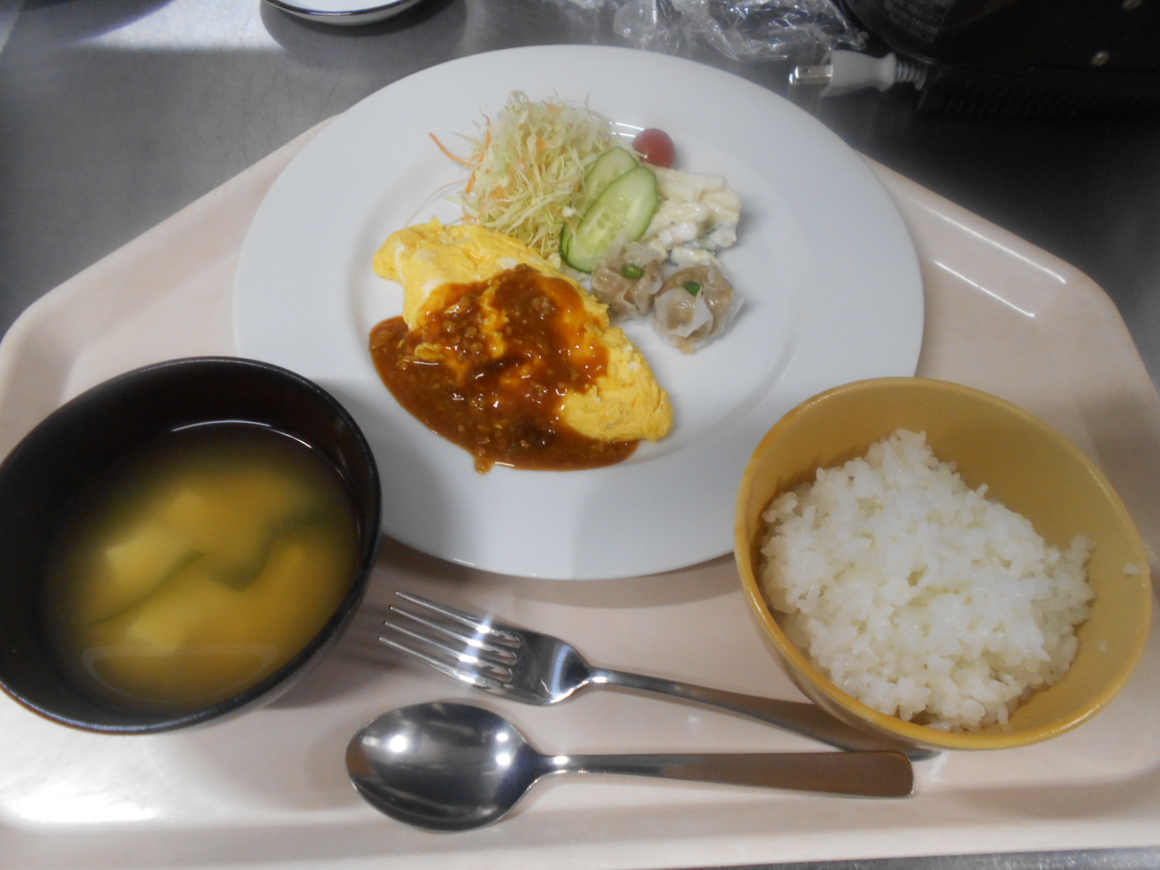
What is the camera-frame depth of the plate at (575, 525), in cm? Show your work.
Opposite edges: (235, 312), (923, 312)
Real size across the view ≈ 28.8 cm
Size in pixels = 923 − 235 = 688 px
Focal length ≈ 870 px
Distance from the camera = focal length × real size ÷ size in pixels = 870 × 28.8 ÷ 688 = 36.4 cm
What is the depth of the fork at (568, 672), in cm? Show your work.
Opposite edges: (389, 609), (930, 756)
Real size across the view ≈ 18.1 cm
Size in pixels = √((930 − 389)² + (756 − 609)²) = 561 px
Distance from the camera = focal length × real size ÷ size in pixels = 870 × 18.1 ÷ 561 = 28.1 cm
